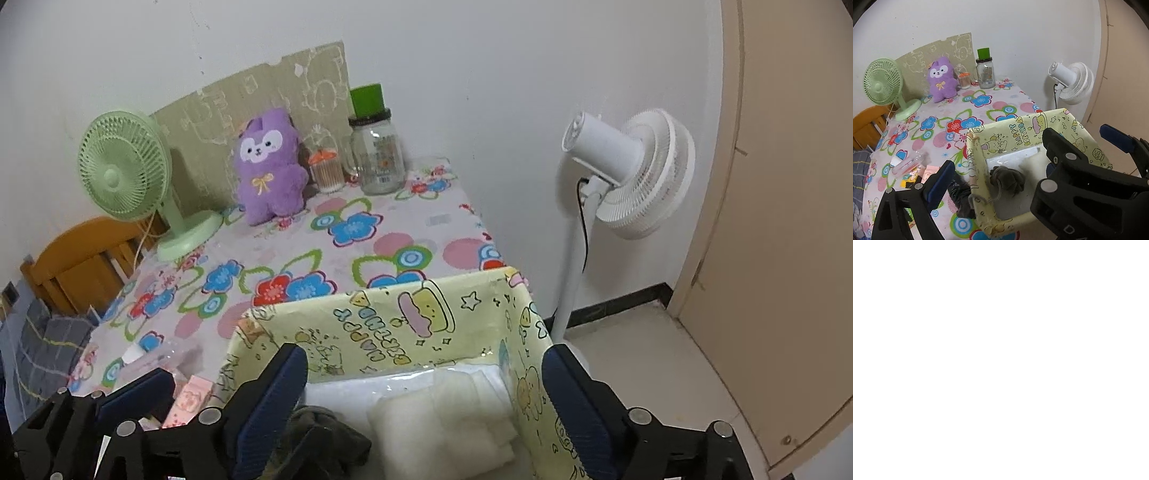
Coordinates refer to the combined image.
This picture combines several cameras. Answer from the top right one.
Q: Which one's nearer, the flowered tablecloth at column 959, row 112 or point column 965, row 182?
A: point column 965, row 182
Q: I'm trying to tell which is farther from the camera, point column 1095, row 100 or point column 1042, row 52.
A: point column 1095, row 100
Q: Need depth of point column 1081, row 119 from the camera. A rough figure will do.
A: 117 cm
Q: Camera distance of point column 961, row 67? A rough figure will do.
A: 58 cm
Q: If I'm looking through this camera, how far away is point column 979, row 130? A rough figure will do.
A: 19 cm
